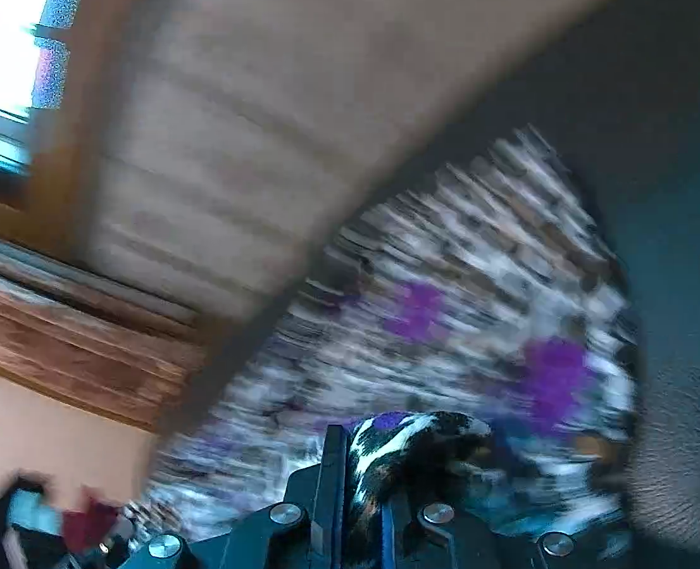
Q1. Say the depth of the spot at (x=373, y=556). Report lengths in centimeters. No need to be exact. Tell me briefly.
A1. From the viewpoint of this photo, the spot at (x=373, y=556) is 8 cm away.

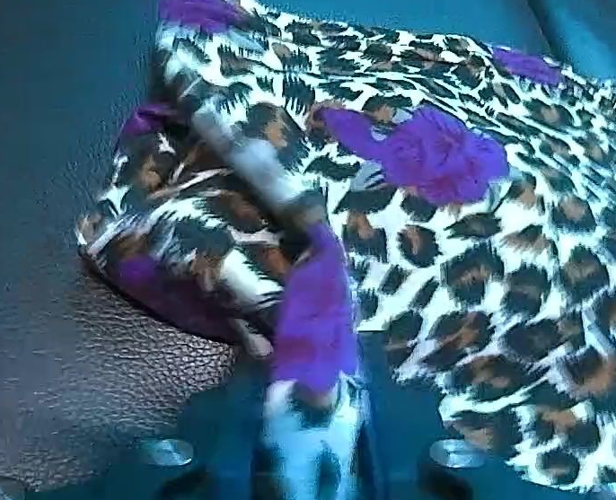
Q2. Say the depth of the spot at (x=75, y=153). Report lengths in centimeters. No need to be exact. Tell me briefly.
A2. From the viewpoint of this photo, the spot at (x=75, y=153) is 15 cm away.

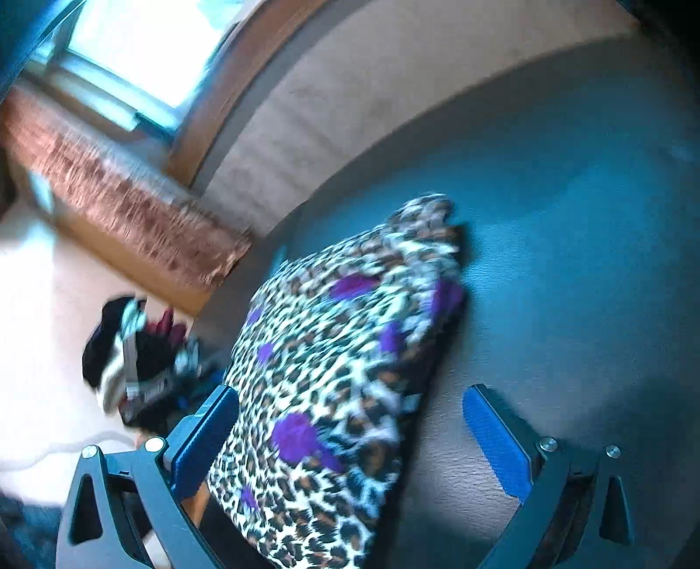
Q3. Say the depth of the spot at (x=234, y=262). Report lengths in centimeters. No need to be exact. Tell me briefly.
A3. From the viewpoint of this photo, the spot at (x=234, y=262) is 89 cm away.

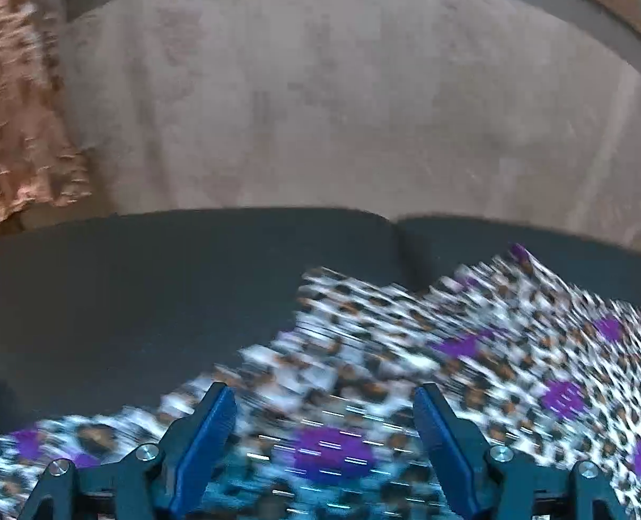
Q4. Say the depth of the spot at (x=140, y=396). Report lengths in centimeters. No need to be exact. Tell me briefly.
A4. From the viewpoint of this photo, the spot at (x=140, y=396) is 16 cm away.

